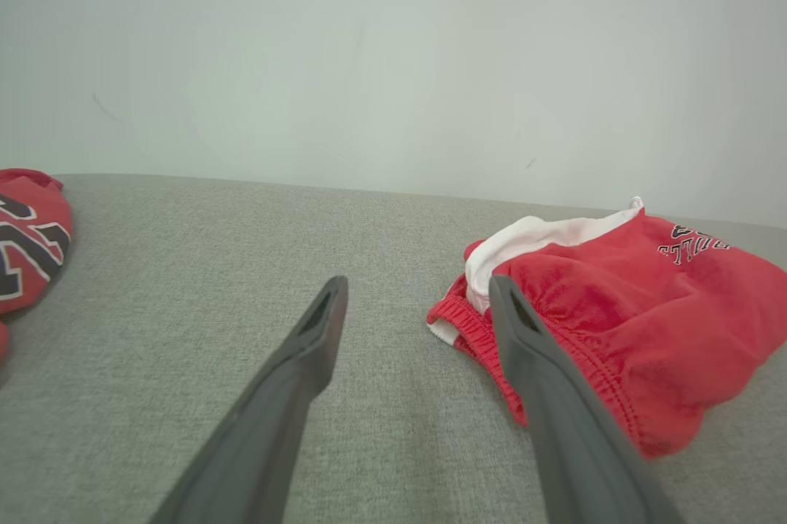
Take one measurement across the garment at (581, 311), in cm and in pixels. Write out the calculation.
Actual size ≈ 13.3 cm
Opposite edges: (465, 254), (740, 390)
Apparent size = sqrt((740 - 465)^2 + (390 - 254)^2) = 307 px
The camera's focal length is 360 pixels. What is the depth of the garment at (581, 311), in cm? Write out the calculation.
Depth = focal length * actual size / apparent size = 360 * 13.3 / 307 = 15.6 cm
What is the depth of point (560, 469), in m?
0.061
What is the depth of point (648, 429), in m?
0.125
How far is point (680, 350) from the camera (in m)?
0.137
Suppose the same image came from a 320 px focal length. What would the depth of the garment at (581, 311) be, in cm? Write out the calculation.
Depth = focal length * actual size / apparent size = 320 * 13.3 / 307 = 13.9 cm
